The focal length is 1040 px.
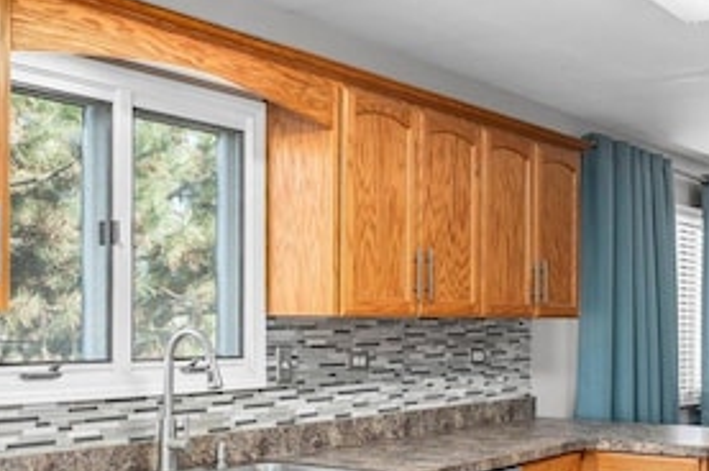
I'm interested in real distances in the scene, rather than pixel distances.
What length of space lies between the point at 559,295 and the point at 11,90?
243 cm

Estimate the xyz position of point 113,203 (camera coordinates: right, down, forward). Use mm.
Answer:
(-659, -82, 3018)

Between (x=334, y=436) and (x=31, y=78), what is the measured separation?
150cm

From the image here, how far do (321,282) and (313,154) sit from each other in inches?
16.0

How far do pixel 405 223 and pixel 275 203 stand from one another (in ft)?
1.46

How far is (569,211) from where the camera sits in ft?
14.5

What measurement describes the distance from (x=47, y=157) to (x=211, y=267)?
652 mm

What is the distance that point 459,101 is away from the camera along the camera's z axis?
3951mm

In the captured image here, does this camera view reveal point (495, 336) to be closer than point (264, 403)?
No

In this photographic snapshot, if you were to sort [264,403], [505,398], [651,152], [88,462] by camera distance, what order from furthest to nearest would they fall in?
[651,152] → [505,398] → [264,403] → [88,462]

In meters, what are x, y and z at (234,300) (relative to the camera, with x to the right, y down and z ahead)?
(-0.38, 0.21, 3.39)

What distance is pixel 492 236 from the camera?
3950 millimetres

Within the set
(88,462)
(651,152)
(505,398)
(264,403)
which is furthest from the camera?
(651,152)

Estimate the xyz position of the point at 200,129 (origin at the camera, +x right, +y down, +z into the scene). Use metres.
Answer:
(-0.46, -0.32, 3.34)

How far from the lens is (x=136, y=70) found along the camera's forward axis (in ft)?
10.1

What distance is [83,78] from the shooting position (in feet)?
9.71

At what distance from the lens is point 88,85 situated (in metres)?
2.98

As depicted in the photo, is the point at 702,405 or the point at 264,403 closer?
the point at 264,403

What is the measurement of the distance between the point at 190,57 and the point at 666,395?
340cm

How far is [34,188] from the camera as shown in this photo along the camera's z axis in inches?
113

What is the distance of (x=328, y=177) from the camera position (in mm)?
3329

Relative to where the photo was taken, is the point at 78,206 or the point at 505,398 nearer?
the point at 78,206

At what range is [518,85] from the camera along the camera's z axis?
442cm
